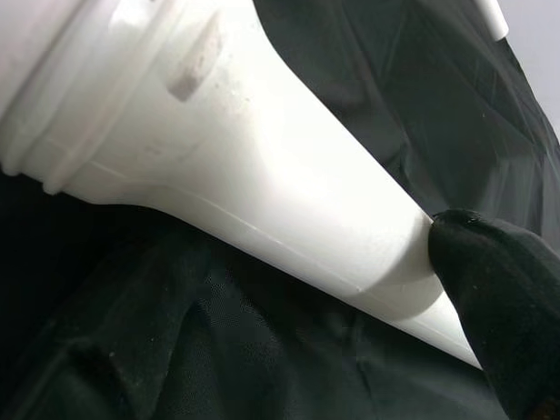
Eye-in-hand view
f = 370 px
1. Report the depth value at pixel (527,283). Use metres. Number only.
0.061
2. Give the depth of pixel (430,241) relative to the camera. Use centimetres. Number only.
8.9
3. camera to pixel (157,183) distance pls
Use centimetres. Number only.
6.2
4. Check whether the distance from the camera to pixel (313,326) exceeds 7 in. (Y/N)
N
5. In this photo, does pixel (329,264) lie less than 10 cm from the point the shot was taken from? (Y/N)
Y
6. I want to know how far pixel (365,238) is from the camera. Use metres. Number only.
0.082
